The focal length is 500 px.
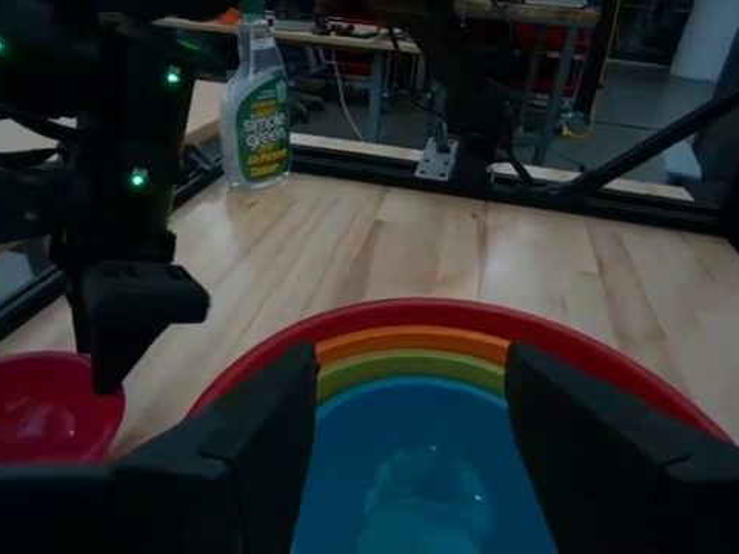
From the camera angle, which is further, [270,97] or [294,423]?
[270,97]

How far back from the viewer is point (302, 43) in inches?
100.58

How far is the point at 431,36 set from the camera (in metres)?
0.489

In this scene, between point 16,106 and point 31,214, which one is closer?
point 16,106

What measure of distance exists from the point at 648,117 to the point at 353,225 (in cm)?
387.6

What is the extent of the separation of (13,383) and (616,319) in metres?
0.512

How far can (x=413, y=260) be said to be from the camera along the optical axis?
0.571 meters

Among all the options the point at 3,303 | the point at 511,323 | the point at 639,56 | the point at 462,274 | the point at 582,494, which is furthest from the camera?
the point at 639,56

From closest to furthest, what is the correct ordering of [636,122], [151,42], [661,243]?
[151,42] → [661,243] → [636,122]

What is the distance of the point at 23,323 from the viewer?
1.434 ft

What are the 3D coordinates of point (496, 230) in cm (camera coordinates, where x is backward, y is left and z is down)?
(-64.9, -16.6, -6.1)

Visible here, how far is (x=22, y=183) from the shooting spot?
0.825 ft

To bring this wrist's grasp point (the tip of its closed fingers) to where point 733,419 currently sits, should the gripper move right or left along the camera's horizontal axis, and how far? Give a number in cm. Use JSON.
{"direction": "right", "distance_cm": 28.2}

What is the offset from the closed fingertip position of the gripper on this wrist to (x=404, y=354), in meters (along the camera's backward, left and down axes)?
(-0.185, -0.009, 0.026)

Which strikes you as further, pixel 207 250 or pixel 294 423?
pixel 207 250

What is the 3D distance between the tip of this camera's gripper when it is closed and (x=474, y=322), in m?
0.207

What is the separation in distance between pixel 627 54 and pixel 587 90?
1.607 meters

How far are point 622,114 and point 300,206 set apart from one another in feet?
12.418

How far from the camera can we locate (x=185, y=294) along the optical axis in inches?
10.17

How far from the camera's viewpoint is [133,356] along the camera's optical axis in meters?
0.308

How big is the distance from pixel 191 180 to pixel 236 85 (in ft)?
0.464

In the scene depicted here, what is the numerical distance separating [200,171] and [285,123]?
13.8 cm

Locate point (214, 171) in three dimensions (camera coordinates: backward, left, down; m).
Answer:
(-0.723, 0.223, -0.152)

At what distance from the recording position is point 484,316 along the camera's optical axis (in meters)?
0.309

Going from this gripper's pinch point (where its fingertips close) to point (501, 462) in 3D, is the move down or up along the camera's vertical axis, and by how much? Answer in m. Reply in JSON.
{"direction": "down", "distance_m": 0.081}

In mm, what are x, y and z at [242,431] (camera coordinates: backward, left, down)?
(-65, 17, 20)

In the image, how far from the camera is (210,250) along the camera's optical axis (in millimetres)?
564
